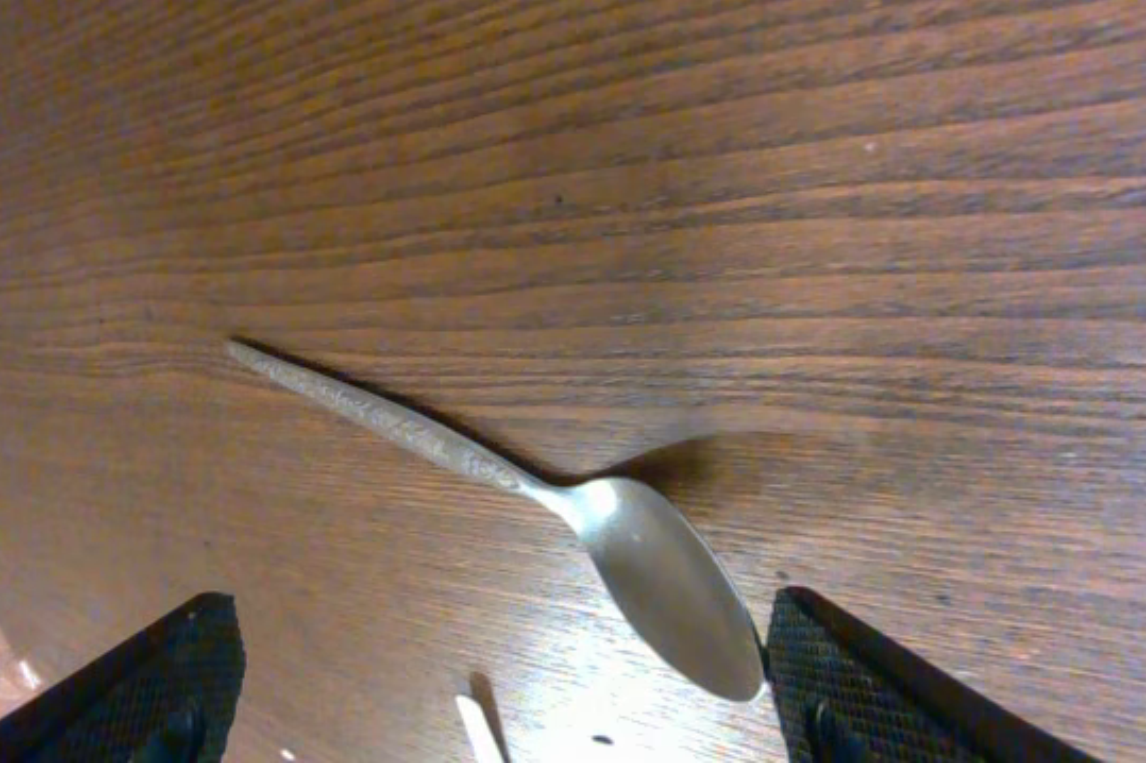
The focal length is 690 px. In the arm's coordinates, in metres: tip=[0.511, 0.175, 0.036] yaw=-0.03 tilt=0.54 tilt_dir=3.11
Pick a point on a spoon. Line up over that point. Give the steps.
Spoon: at (662, 572)
Spot straight below the gripper: (612, 493)
Gap right in the picture ≈ 0.012 m
Gap up in the picture ≈ -0.009 m
Picture right, in the arm's axes = (cos(yaw), sin(yaw)) = (cos(-0.03), sin(-0.03)) = (1.000, -0.030)
Picture up, in the arm's axes = (-sin(yaw), cos(yaw)) = (0.030, 1.000)
Move = gap right * picture right + gap up * picture up = 0.012 * (1.000, -0.030) + (-0.009) * (0.030, 1.000) = (0.012, -0.009) m
Goal = tip + move = (0.511, 0.175) + (0.012, -0.009) = (0.523, 0.166) m
Distance to move = sqrt(0.012^2 + (-0.009)^2) = 0.015 m
Lined up before the move (within 0.02 m)? 0.015 < 0.02, so yes
